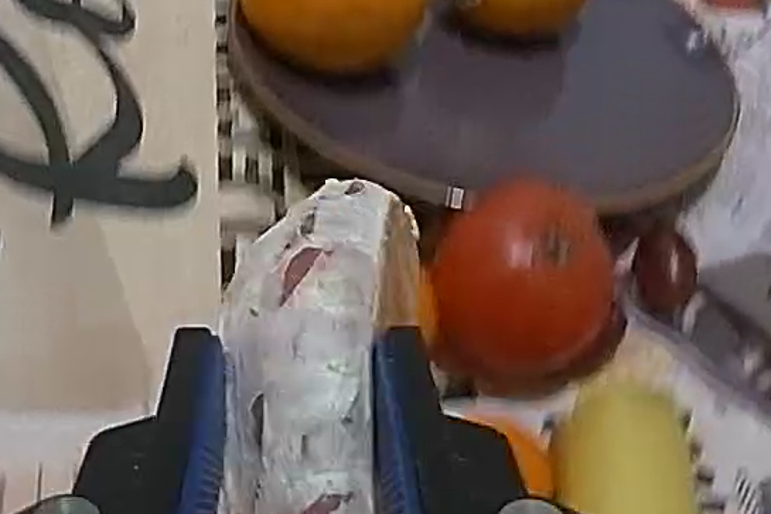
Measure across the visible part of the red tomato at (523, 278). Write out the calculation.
Actual span ≈ 5.3 cm
Edges: (509, 181), (539, 380)
Apparent span = √((539 - 509)² + (380 - 181)²) = 201 px
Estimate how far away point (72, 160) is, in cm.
27.6
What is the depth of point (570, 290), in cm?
20.8
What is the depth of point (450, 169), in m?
0.276
